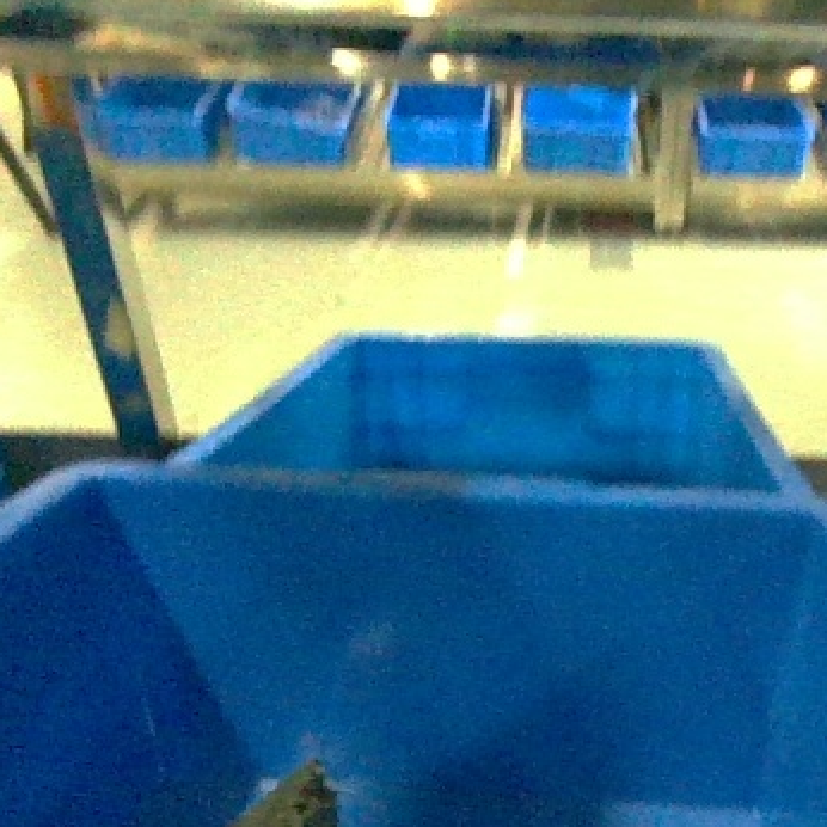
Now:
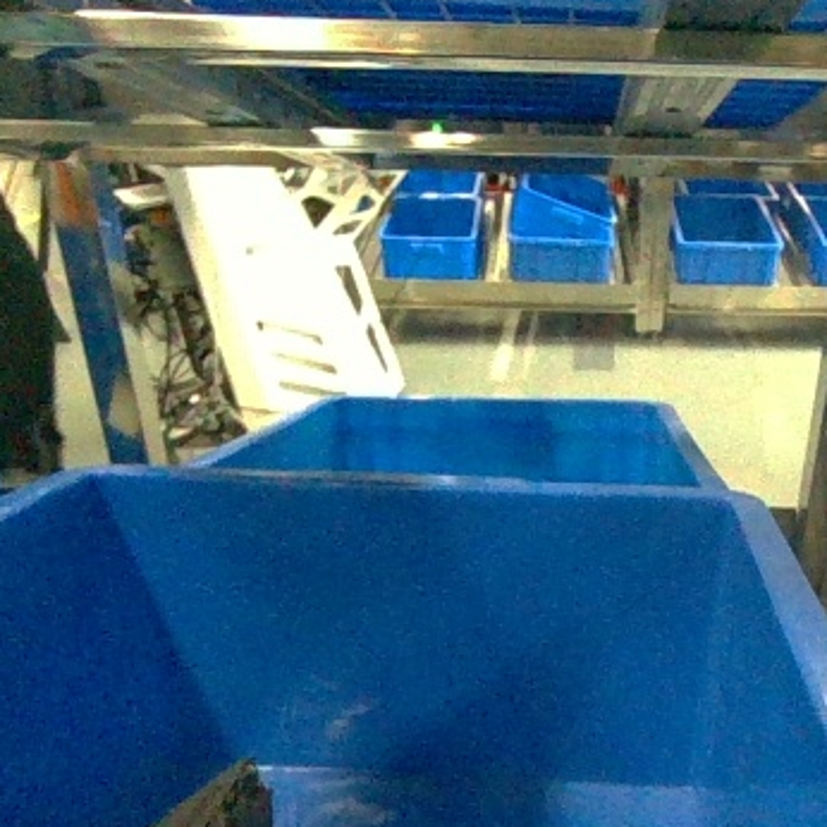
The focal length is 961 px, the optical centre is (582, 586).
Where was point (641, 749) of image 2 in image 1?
[703, 771]
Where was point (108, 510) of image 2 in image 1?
[115, 519]
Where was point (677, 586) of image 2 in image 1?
[751, 604]
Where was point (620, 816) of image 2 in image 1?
out of view
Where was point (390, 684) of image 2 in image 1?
[429, 702]
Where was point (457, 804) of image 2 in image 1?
out of view
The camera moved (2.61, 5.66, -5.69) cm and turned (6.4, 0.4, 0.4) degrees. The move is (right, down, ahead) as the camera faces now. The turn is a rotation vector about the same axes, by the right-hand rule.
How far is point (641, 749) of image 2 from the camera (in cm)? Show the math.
Same point in image 1: (703, 771)
Lens distortion: small
With the camera's turn undone = (703, 771) rotated by (-6.4, -0.4, -0.4) degrees = (701, 884)
Disparity in y = 884 - 749 = 135 px
Pixels from centre = 884 - 586 = 298 px
Depth = (focal length * move down - pixels from centre * move ahead) / disparity = (961 * 5.66 - 298 * (-5.69)) / 135 = (5439.26 - (-1695.62)) / 135 = 7134.88 / 135 = 52.9 cm
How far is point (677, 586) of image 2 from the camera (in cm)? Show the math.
Same point in image 1: (751, 604)
Lens distortion: small
With the camera's turn undone = (751, 604) rotated by (-6.4, -0.4, -0.4) degrees = (746, 711)
Disparity in y = 711 - 586 = 125 px
Pixels from centre = 711 - 586 = 125 px
Depth = (focal length * move down - pixels from centre * move ahead) / disparity = (961 * 5.66 - 125 * (-5.69)) / 125 = (5439.26 - (-711.25)) / 125 = 6150.51 / 125 = 49.2 cm
